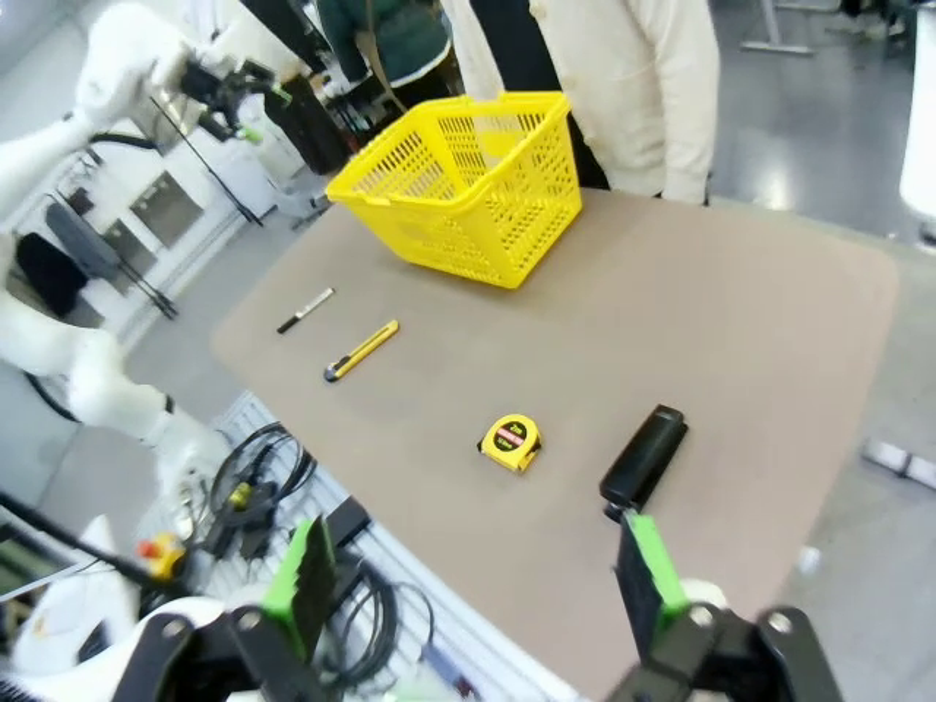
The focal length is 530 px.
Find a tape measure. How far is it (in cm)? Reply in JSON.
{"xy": [512, 442], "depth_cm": 56.6}
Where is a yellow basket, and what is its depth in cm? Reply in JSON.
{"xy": [443, 157], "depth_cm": 91.8}
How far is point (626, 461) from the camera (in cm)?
46.8
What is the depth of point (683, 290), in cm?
61.1
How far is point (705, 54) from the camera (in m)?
0.580
